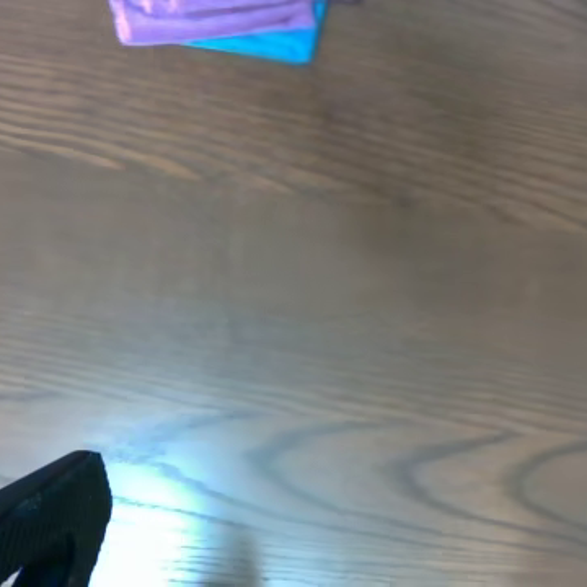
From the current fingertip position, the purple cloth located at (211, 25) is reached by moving 10.5 centimeters left, 8.0 centimeters up and 38.0 centimeters forward.
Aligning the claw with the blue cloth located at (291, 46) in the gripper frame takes 4.7 centimeters left and 6.5 centimeters up.
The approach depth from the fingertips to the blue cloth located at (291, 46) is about 40.8 centimeters.
